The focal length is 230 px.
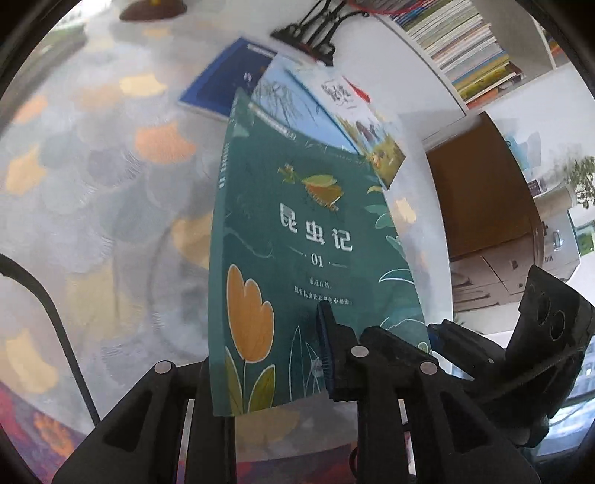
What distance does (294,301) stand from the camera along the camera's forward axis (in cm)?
12.2

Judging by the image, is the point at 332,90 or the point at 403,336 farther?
the point at 332,90

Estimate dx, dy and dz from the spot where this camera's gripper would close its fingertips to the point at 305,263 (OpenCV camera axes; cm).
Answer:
(0.6, -2.6, 1.0)

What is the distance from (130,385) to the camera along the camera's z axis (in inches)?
3.81

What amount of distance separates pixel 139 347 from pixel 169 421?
0.086 meters

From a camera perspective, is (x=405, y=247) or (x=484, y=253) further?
(x=484, y=253)

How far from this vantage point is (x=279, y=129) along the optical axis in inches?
7.45

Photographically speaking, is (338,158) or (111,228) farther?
(338,158)

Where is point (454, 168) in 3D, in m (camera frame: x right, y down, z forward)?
(0.440, -0.221, 0.491)

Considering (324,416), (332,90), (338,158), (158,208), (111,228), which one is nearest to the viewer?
(111,228)

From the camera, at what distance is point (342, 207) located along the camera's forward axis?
18.5 cm

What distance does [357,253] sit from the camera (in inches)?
6.68

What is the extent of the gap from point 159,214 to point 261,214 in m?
0.077

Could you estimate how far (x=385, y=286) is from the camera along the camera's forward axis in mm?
160

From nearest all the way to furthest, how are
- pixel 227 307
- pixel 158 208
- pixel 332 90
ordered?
pixel 227 307 < pixel 158 208 < pixel 332 90

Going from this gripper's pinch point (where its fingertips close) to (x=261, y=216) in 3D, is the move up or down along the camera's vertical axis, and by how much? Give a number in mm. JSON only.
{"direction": "up", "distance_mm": 52}

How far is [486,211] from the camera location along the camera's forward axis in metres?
0.388

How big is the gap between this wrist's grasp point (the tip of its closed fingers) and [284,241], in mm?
39

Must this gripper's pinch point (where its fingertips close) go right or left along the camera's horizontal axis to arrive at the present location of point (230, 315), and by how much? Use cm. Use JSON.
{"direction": "left", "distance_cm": 2.5}

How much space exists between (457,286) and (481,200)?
37.2 cm

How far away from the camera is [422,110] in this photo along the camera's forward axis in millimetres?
463

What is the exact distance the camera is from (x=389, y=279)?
164 millimetres

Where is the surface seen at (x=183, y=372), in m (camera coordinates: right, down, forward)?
(-0.043, 0.047, 0.070)

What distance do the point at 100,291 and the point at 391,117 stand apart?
596mm

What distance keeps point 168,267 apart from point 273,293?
77 mm

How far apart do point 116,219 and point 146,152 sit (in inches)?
2.37

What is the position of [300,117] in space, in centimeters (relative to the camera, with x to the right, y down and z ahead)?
(0.6, -14.6, 22.6)
